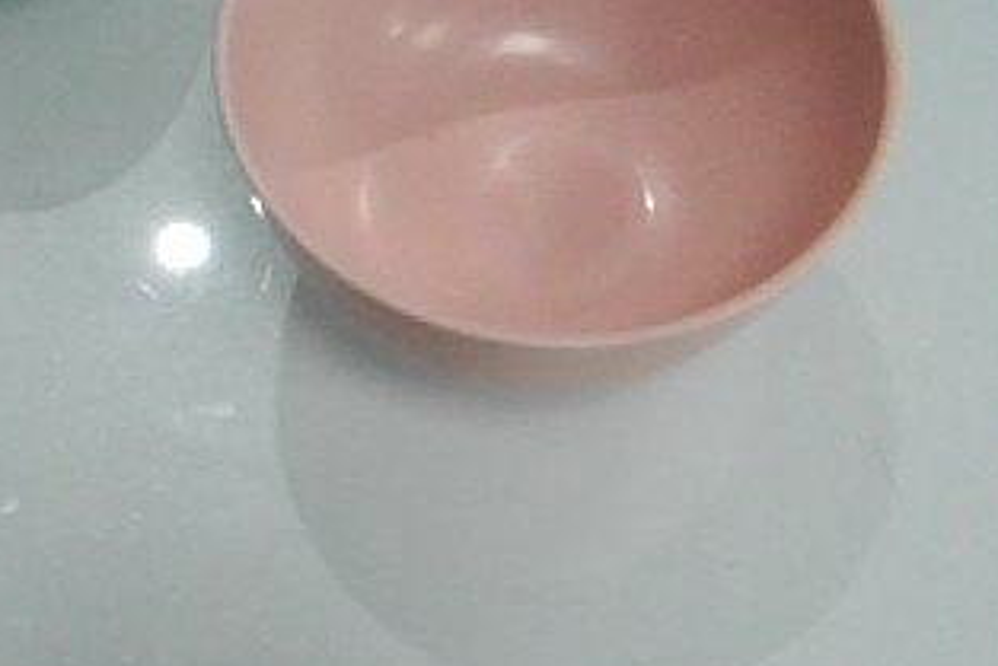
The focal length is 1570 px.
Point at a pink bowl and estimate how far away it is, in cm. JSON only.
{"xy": [556, 94], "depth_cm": 36.2}
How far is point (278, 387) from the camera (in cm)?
35.0
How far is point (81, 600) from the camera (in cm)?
32.8
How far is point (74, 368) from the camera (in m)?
0.351
